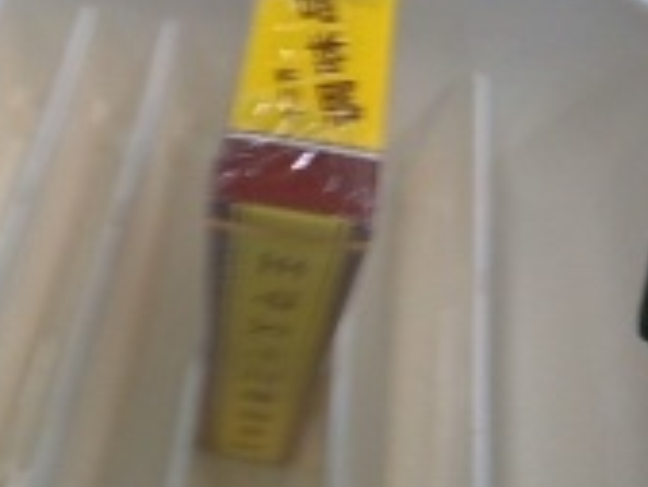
the box at x=308, y=220 range from camera (centimetres) = 11.5
estimated 3D distance, the box at x=308, y=220 to pixel x=189, y=370 (centimetres) = 12.4
larger camera distance pixel x=312, y=231 or pixel x=90, y=220 = pixel x=90, y=220
greater camera distance (pixel x=132, y=24, pixel x=254, y=86) = pixel x=132, y=24
camera-to-pixel x=189, y=370 distance (centimetres) = 22.9
spatial distance pixel x=538, y=93 to pixel x=266, y=416 (centimetres) = 10.8
